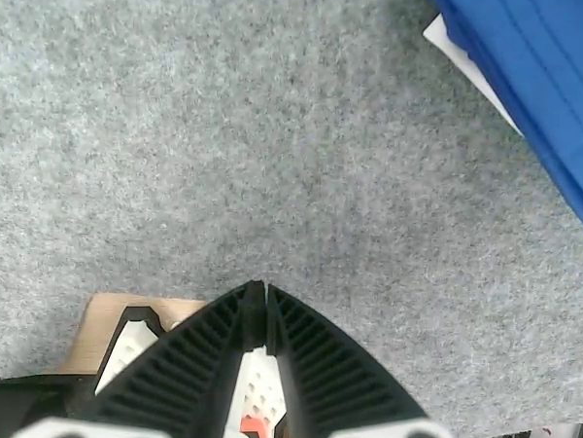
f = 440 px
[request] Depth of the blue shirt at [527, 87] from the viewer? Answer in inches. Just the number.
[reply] 5.4
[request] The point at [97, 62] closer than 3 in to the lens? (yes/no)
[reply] No.
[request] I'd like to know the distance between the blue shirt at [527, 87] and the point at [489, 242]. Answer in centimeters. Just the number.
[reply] 8.3
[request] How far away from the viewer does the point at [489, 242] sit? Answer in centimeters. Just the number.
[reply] 20.0
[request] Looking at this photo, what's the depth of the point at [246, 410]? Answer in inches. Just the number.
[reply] 9.6
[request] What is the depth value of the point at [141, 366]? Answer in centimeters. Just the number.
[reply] 9.3
